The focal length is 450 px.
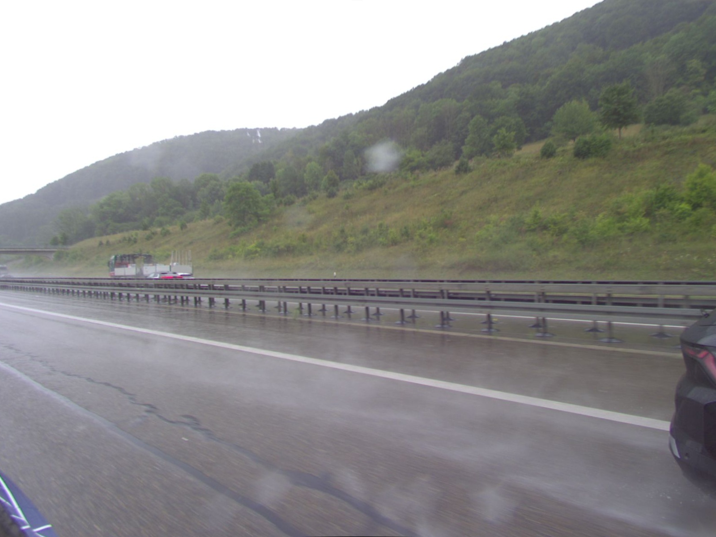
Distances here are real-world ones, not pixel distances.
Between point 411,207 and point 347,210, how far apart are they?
1373cm

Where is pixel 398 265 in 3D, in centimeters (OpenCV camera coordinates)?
(376, -32, 4130)

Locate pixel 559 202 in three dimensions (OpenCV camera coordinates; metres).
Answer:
(19.33, -6.17, 42.78)

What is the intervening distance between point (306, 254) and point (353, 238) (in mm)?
6367

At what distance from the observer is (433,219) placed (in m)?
50.9

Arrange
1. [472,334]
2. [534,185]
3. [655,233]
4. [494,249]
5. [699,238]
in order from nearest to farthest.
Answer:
[472,334] < [699,238] < [655,233] < [494,249] < [534,185]

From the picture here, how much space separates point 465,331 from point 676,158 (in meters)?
44.6

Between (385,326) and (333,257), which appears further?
(333,257)

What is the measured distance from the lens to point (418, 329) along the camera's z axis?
1165cm

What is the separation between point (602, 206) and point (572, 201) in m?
3.31

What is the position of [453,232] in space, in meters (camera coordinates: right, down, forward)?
(9.74, -3.53, 45.60)

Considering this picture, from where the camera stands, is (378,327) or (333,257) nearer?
(378,327)

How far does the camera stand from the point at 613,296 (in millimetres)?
10560

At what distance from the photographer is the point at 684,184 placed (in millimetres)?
37383

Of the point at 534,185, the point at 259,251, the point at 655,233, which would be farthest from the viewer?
the point at 259,251

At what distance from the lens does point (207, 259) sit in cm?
7319

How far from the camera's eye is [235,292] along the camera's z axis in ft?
69.2

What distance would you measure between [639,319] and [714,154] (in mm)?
43164

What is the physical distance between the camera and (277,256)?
58.3 metres

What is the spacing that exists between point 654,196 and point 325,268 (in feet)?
98.6

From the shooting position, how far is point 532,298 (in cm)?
1155

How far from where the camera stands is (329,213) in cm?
7249
